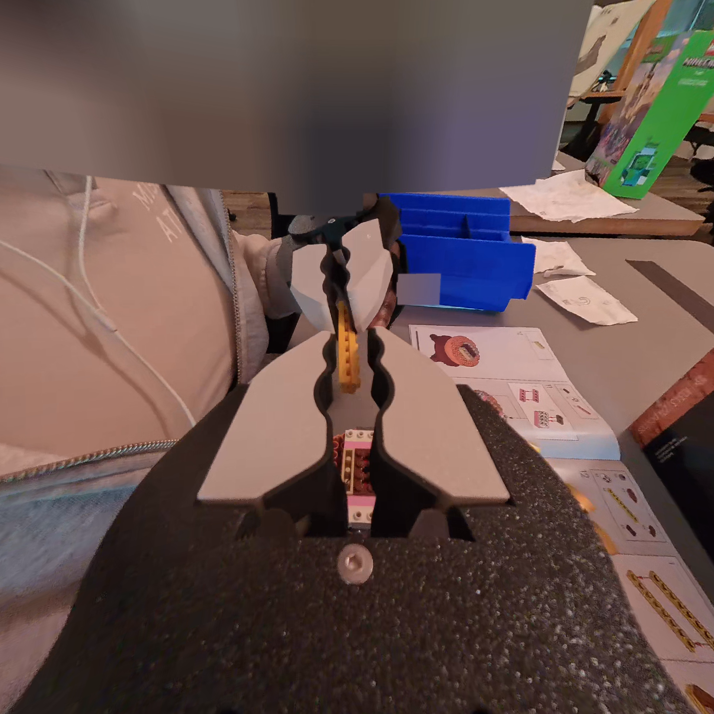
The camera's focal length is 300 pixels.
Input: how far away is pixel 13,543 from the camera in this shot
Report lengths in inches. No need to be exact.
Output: Depth: 4 in.
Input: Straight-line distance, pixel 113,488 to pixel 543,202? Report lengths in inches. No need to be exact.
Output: Roughly 31 in in a straight line.
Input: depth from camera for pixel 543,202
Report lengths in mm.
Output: Its depth is about 624 mm.
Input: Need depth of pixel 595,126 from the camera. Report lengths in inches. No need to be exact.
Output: Estimated at 141 in.
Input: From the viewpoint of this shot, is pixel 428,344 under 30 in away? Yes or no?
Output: yes
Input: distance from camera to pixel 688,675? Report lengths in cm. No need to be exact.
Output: 17 cm, roughly.
